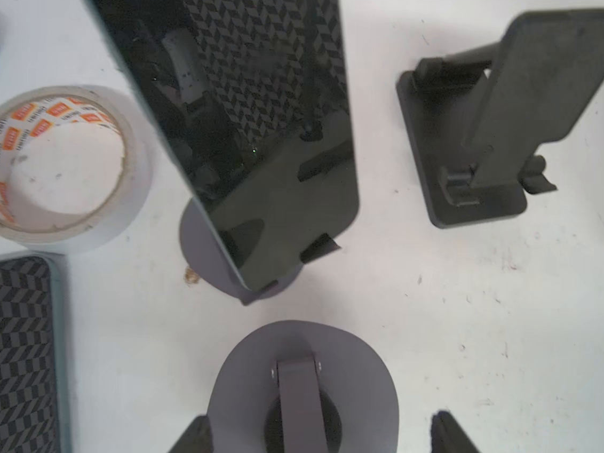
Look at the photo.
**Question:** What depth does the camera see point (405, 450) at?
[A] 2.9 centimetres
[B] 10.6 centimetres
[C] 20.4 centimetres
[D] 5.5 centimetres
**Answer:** [C] 20.4 centimetres

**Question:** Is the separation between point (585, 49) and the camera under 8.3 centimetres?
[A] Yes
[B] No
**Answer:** [B] No

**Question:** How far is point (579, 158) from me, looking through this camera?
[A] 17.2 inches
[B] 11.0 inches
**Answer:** [B] 11.0 inches

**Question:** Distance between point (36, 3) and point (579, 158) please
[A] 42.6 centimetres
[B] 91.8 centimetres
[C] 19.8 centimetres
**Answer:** [A] 42.6 centimetres

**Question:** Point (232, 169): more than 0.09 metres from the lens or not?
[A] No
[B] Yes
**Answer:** [B] Yes

